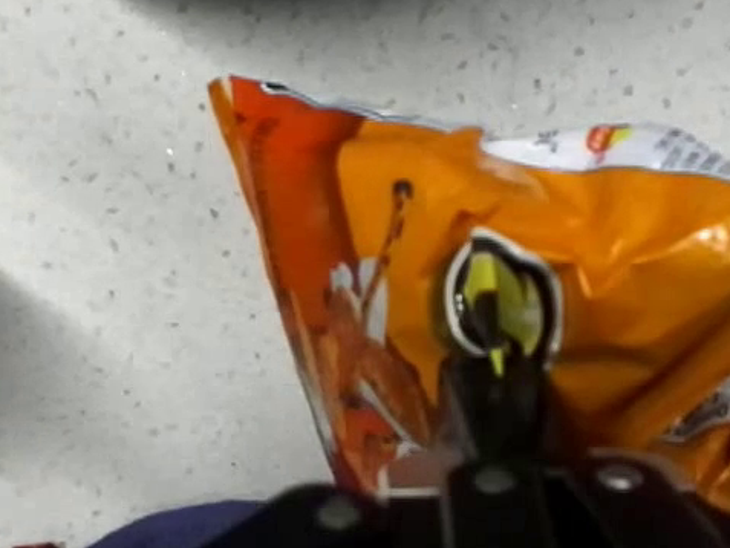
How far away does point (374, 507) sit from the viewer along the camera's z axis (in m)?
0.124

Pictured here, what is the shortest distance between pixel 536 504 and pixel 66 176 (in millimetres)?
226

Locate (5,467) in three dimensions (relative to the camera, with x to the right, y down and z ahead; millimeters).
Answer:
(-115, 62, 348)

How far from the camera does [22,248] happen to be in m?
0.326

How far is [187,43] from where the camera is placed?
0.988 feet

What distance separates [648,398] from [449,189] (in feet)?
0.141

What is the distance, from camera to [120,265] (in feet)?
1.056

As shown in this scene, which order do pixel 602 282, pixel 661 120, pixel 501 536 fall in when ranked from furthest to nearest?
pixel 661 120 > pixel 602 282 > pixel 501 536

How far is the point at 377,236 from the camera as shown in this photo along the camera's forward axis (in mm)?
176

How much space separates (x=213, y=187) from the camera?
12.21 inches

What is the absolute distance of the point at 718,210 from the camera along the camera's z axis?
16.6 cm

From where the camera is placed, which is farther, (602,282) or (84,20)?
(84,20)

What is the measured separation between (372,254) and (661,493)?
0.212ft

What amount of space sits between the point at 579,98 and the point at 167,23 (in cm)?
11.0

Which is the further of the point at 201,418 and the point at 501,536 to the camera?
the point at 201,418

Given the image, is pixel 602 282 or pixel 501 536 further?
pixel 602 282

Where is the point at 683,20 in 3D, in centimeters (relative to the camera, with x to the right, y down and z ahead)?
(7.6, -6.0, 27.8)

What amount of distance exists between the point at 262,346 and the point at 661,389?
0.168 metres

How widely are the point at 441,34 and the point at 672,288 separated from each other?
0.471 ft

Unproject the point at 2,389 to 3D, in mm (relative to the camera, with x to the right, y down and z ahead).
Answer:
(-113, 36, 341)

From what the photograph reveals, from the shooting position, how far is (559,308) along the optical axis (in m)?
0.163

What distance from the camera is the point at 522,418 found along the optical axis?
0.148 metres

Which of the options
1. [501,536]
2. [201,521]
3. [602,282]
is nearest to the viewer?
[501,536]
